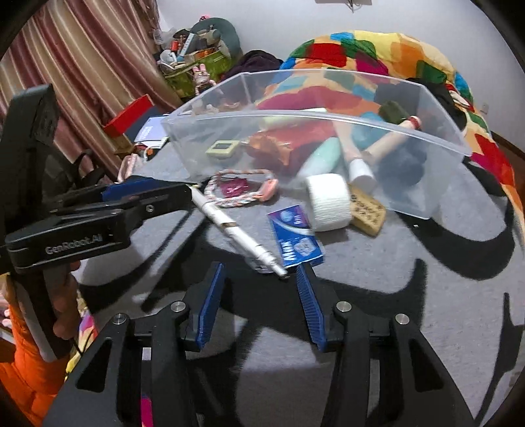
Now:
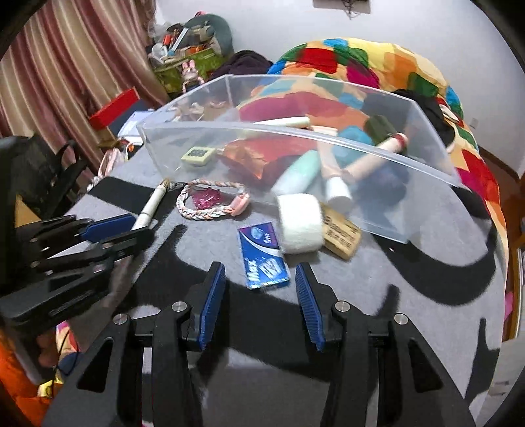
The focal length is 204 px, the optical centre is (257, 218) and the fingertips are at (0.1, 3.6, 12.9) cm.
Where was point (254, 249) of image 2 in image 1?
[285, 230]
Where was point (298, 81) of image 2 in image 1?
[309, 77]
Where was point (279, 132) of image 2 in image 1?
[301, 115]
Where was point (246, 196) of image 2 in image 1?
[274, 181]
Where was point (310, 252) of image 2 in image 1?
[340, 228]
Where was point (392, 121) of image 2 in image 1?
[404, 106]
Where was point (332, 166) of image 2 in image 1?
[353, 150]
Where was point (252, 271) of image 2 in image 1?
[287, 251]
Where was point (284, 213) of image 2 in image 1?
[314, 190]
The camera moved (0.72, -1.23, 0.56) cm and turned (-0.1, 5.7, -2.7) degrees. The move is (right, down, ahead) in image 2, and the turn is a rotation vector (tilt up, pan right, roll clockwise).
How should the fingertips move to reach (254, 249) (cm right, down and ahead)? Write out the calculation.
In image 1: (285, 230)
Lens distortion: small
Corrected for the turn = (285, 230) rotated by (0.1, -5.7, 2.7) degrees = (264, 230)
Disparity in y = 230 − 249 = -19 px
Pixels from centre = 230 − 218 = 12 px
Depth = (focal length × move down − pixels from centre × move ahead) / disparity = (204 × (-1.23) − 12 × 0.56) / (-19) = (-250.92 − 6.72) / (-19) = -257.64 / (-19) = 13.6 cm
Right of the camera = (x − centre x) × depth / focal length = (254 − 257) × 13.6 / 204 = -0.2 cm
Down from the camera = (y − centre y) × depth / focal length = (249 − 218) × 13.6 / 204 = 2.1 cm
From the fingertips = (right, down, depth) − fingertips = (-0.2, 2.1, 13.6) − (0.1, 3.6, 12.9) = (-0.3, -1.5, 0.7) cm
Would closing now pinch that exact spot? maybe
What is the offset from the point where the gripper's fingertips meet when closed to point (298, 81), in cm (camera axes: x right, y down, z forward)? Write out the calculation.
In image 1: (309, 77)
Lens distortion: too large to triangulate
Estimated depth ≈ 20.5 cm
Right of the camera ≈ 4.9 cm
Down from the camera ≈ -16.7 cm
From the fingertips = (right, down, depth) − fingertips = (4.9, -16.7, 20.5) − (0.1, 3.6, 12.9) = (4.8, -20.3, 7.6) cm
Would closing now pinch that exact spot? no
